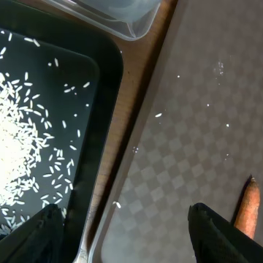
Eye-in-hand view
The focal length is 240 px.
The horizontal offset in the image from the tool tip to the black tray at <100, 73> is 0.8in left.
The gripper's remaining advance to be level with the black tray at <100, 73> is 5.5in.
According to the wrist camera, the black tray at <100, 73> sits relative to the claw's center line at 1.0in up.
